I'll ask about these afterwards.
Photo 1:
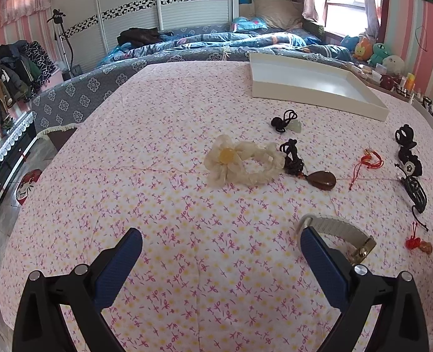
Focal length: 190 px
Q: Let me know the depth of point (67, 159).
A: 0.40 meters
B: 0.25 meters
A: B
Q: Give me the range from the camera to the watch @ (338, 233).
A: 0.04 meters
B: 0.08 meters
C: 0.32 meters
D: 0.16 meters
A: D
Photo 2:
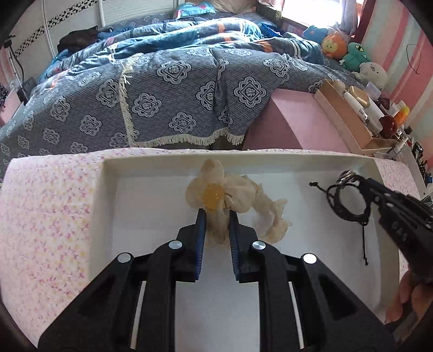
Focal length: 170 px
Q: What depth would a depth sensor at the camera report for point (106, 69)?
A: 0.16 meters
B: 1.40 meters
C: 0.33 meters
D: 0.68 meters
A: C
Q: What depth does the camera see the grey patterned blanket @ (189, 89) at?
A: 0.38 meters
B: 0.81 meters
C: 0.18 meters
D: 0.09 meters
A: A
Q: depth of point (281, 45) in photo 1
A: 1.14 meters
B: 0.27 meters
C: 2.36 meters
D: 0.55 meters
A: A
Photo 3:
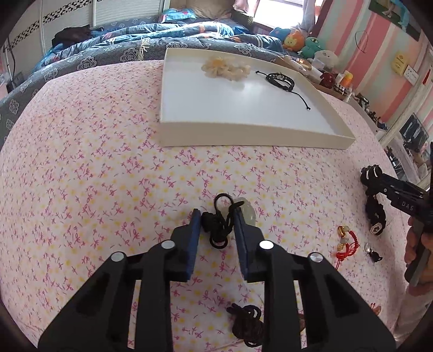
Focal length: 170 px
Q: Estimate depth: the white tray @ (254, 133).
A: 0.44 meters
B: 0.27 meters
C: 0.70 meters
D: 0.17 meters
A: D
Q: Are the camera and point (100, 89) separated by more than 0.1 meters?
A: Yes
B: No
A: A
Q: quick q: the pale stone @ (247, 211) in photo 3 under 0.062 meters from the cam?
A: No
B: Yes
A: A
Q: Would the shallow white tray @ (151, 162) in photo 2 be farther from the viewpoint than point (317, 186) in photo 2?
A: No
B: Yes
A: A
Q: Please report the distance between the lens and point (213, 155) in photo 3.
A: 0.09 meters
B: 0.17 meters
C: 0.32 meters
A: B
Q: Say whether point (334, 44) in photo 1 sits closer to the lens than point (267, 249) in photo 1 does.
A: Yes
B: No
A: B
